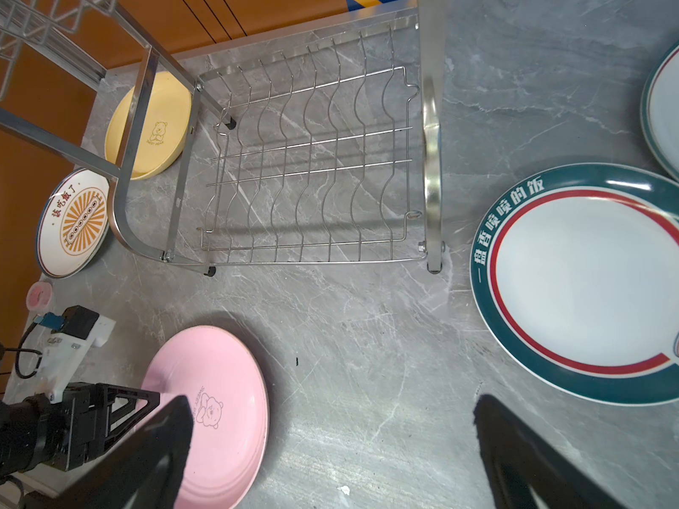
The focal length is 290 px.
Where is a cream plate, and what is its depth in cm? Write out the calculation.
Position in the image: (610, 267)
Endpoints: (610, 164), (610, 403)
Span in the image = 403 − 164 = 239 px
True span ≈ 19.8 cm
Distance from the camera = focal length × true span ÷ span in the image = 290 × 19.8 ÷ 239 = 24.0 cm
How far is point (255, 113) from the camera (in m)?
0.46
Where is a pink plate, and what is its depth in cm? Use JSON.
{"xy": [202, 366], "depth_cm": 38.9}
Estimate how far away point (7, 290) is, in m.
0.55
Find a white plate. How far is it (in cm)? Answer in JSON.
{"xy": [72, 230], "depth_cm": 54.0}
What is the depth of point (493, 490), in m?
0.08
